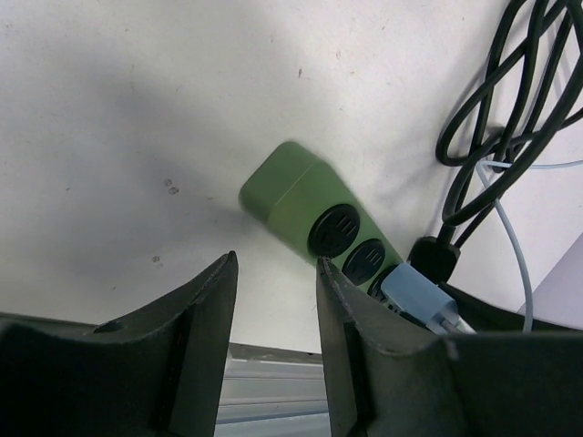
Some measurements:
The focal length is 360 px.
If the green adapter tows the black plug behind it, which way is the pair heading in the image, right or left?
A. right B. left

B

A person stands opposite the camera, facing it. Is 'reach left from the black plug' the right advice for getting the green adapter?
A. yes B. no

B

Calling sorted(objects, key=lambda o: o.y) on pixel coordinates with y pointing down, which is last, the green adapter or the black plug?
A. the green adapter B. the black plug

B

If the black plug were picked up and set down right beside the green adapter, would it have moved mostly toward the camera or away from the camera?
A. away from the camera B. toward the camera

B

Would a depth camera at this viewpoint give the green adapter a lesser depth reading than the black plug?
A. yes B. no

A

